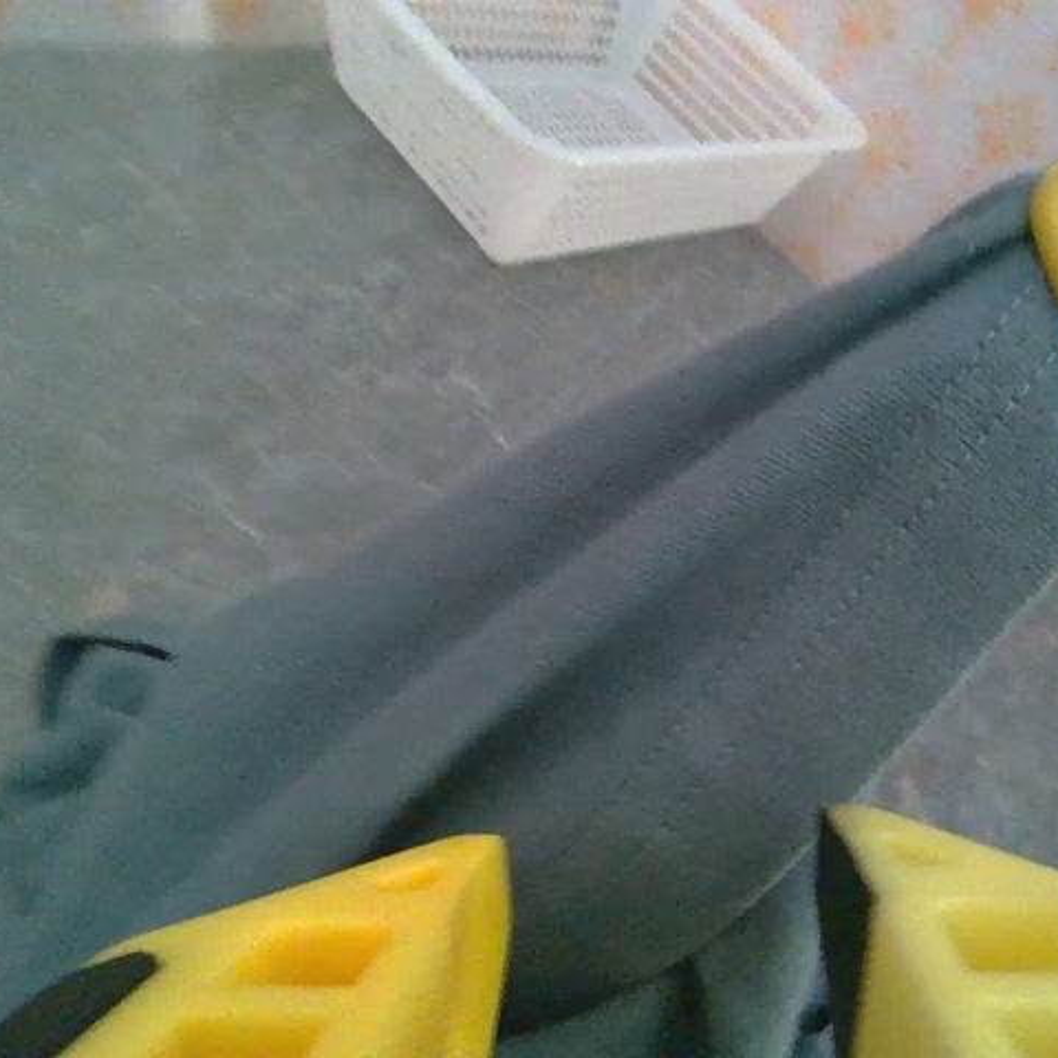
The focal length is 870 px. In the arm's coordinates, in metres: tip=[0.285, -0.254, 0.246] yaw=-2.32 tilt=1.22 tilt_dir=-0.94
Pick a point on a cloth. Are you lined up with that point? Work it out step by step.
Cloth: pixel (662, 638)
Going straight down, the gripper lands at: (648, 860)
Gap right in the picture ≈ -0.005 m
Gap up in the picture ≈ 0.019 m
Picture right, in the arm's axes = (cos(yaw), sin(yaw)) = (cos(-2.32), sin(-2.32)) = (-0.681, -0.732)
Picture up, in the arm's axes = (-sin(yaw), cos(yaw)) = (0.732, -0.681)
Move = gap right * picture right + gap up * picture up = -0.005 * (-0.681, -0.732) + 0.019 * (0.732, -0.681) = (0.017, -0.009) m
Target = tip + move = (0.285, -0.254) + (0.017, -0.009) = (0.302, -0.263) m
Distance to move = sqrt(0.017^2 + (-0.009)^2) = 0.019 m
Lined up (within 0.02 m)? 0.019 < 0.02, so yes
